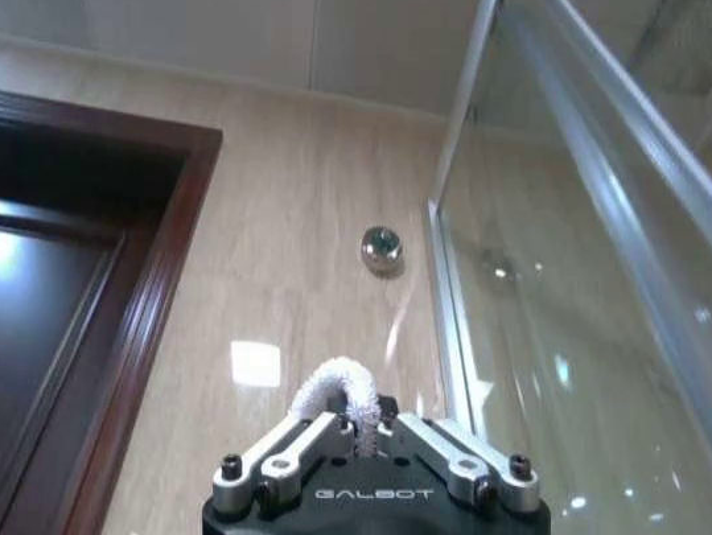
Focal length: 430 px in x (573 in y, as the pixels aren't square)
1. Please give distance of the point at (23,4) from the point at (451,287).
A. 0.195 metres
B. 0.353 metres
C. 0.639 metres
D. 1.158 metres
D.
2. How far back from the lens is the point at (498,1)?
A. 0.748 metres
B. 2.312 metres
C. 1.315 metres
A.
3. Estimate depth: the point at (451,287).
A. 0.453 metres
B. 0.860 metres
B.
